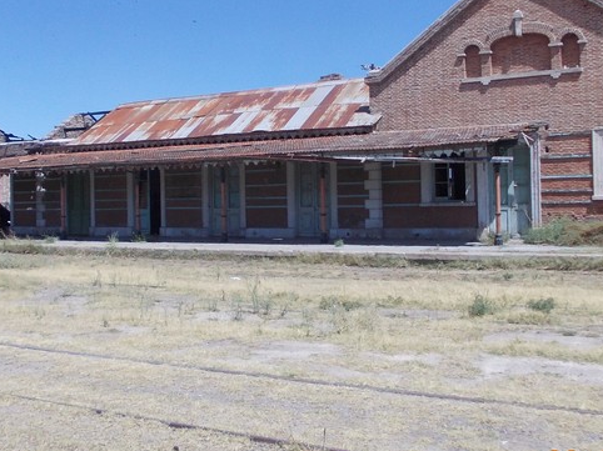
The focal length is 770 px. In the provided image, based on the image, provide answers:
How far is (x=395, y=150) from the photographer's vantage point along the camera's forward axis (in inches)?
806

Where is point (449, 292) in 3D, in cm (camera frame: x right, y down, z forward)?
(249, 113, 1307)

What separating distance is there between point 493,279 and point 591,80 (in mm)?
8402

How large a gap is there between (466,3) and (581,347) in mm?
15745

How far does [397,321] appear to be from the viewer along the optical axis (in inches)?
410

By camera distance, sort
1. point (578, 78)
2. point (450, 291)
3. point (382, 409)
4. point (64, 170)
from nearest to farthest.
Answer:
point (382, 409), point (450, 291), point (578, 78), point (64, 170)

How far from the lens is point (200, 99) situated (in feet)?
102

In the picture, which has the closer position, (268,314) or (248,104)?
(268,314)

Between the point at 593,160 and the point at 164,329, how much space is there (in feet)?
47.5

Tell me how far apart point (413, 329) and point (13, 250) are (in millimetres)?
17366

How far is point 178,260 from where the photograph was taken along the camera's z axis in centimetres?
2025

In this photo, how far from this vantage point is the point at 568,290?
13.1 metres

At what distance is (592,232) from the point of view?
19.4 meters

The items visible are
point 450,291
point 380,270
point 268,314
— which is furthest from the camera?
point 380,270

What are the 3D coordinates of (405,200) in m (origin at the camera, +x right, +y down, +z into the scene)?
(3.05, -0.74, 22.55)

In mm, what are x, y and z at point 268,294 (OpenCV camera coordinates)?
(-579, 1193, 13463)

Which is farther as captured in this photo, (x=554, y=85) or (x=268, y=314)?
(x=554, y=85)

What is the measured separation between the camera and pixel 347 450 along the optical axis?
514 cm

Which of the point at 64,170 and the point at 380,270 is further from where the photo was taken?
the point at 64,170

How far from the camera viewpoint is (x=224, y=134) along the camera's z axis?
2663 cm

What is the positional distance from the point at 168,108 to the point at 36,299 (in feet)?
62.7

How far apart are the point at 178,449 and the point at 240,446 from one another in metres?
0.42

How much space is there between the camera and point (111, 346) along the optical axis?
8.80m
